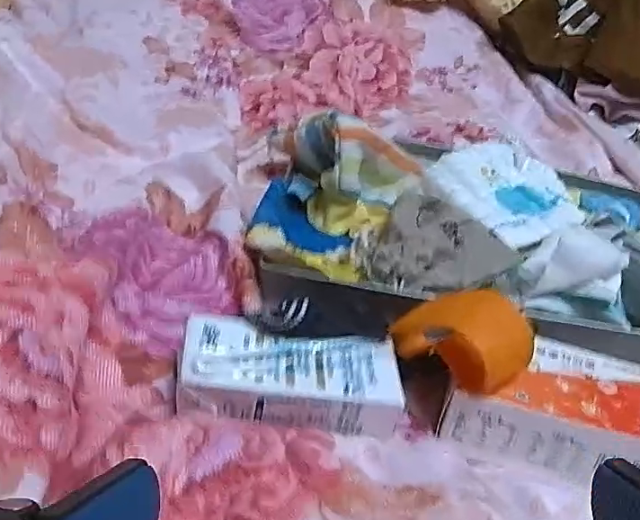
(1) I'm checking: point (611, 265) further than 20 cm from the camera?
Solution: Yep
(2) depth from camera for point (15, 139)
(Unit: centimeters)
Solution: 41.9 cm
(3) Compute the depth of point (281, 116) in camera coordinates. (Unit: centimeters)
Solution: 69.9 cm
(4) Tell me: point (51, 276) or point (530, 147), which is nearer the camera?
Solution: Point (51, 276)
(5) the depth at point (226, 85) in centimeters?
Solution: 69.5 cm
